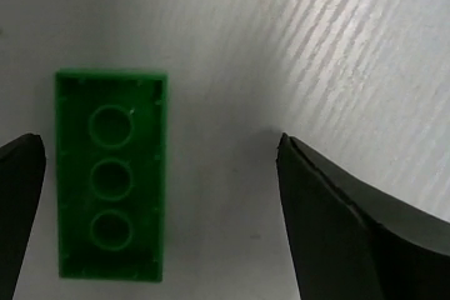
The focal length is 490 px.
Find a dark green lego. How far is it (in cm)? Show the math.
Pixel: (109, 110)
Opposite edges: (58, 175), (164, 175)
Size in the image = 164 - 58 = 106 px
True size ≈ 3.1 cm
Distance = focal length × true size / size in the image = 490 × 3.1 / 106 = 14.3 cm
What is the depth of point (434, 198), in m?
0.15
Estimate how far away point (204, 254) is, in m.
0.16
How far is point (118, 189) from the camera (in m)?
0.14
